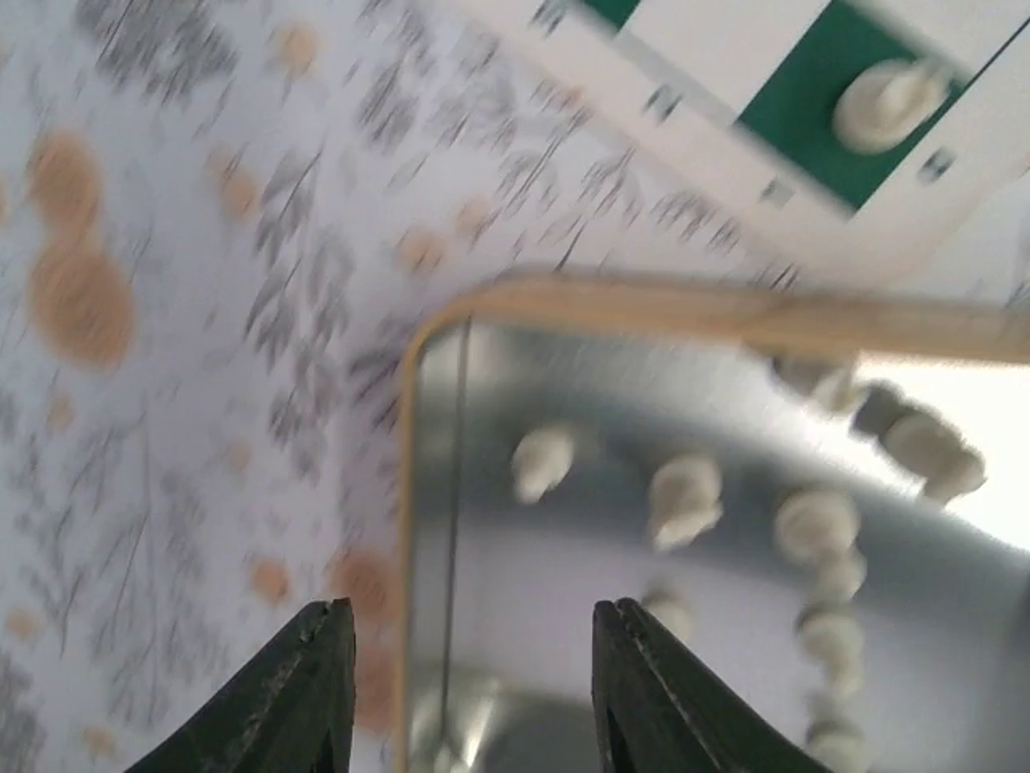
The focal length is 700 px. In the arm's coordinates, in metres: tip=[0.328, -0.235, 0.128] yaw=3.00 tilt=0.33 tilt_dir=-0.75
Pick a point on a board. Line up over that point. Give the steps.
Board: at (718, 76)
Going straight down, the gripper lands at: (579, 407)
Error right in the image ≈ 0.032 m
Error up in the image ≈ 0.087 m
Image right, in the arm's axes = (cos(yaw), sin(yaw)) = (cos(3.00), sin(3.00)) = (-0.990, 0.141)
Image up, in the arm's axes = (-sin(yaw), cos(yaw)) = (-0.141, -0.990)
Move = error right · image right + error up · image up = 0.032 · (-0.990, 0.141) + 0.087 · (-0.141, -0.990) = (-0.044, -0.082) m
Target = tip + move = (0.328, -0.235) + (-0.044, -0.082) = (0.284, -0.317) m
Length of the move = √((-0.044)² + (-0.082)²) = 0.093 m
Lined up before moving (within 0.02 m)? 0.093 ≥ 0.02, so no
